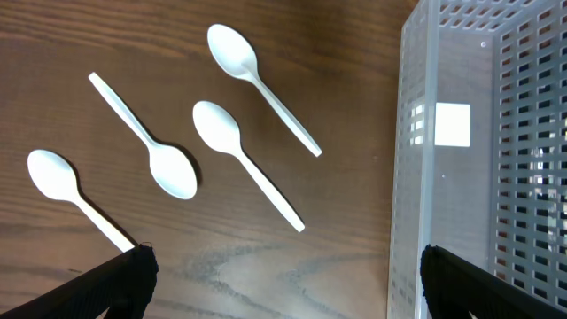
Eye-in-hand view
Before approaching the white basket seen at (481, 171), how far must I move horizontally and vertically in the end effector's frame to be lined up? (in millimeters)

207 to the right, 71 down

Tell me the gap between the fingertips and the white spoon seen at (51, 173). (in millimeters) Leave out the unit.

306

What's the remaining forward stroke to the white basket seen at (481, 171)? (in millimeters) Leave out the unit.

195

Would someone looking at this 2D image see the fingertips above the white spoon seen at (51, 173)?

no

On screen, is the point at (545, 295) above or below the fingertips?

below

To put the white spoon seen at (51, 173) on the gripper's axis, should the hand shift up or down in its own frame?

down

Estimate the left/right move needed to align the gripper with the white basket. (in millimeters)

207 to the right

